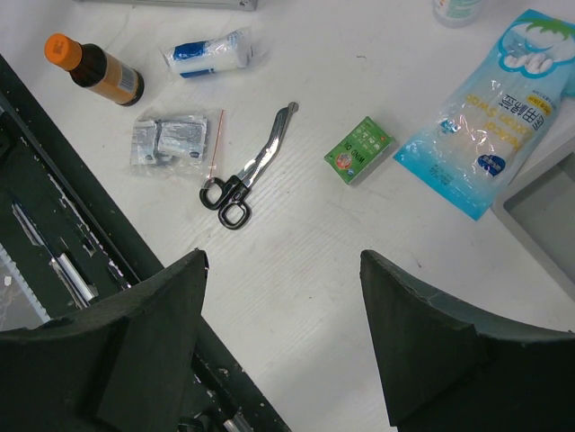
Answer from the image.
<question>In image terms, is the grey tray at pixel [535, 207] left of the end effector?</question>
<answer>No</answer>
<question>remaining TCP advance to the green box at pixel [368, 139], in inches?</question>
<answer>6.9in</answer>
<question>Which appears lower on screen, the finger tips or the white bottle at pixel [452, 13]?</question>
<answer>The finger tips</answer>
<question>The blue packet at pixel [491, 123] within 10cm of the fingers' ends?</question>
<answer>No</answer>
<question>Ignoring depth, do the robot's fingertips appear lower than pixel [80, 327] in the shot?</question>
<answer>No</answer>
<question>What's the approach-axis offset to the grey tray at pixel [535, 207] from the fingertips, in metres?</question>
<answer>0.113m</answer>
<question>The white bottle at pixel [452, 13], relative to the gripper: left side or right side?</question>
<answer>Right</answer>
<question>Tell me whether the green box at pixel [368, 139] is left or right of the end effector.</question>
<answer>Right</answer>
